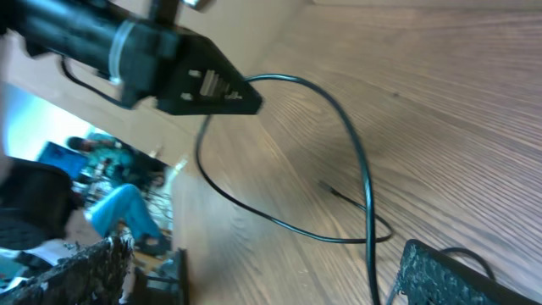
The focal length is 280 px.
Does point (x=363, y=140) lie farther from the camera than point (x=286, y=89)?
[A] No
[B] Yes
A
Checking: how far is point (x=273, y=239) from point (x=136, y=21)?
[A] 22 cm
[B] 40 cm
B
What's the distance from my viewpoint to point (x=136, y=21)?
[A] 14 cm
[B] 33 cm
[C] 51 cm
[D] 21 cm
D
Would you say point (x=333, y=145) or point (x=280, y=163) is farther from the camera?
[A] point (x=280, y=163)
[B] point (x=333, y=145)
A
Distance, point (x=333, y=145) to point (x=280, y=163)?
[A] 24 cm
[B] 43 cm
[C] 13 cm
C
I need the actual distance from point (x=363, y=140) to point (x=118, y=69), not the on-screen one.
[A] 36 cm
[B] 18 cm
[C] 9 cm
A
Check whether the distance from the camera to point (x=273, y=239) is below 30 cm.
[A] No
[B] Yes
A
